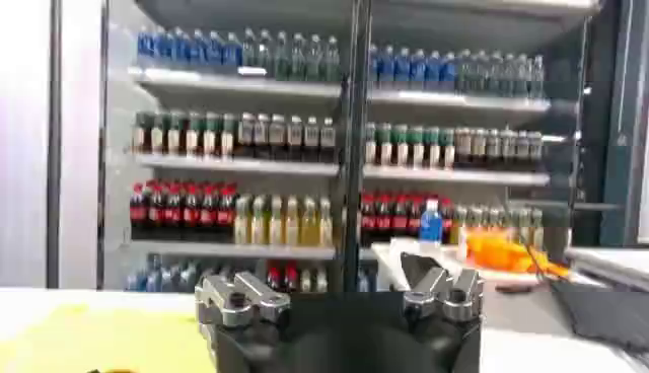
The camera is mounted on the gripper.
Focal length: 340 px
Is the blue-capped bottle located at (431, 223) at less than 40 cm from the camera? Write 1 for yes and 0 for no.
0
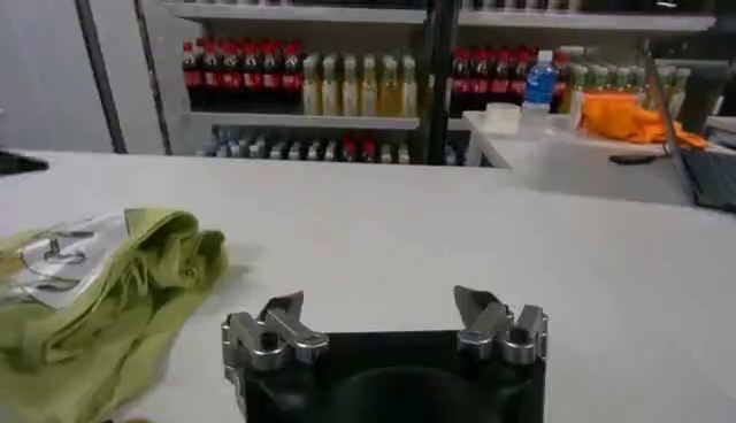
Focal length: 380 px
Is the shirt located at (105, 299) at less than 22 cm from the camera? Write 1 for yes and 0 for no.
0
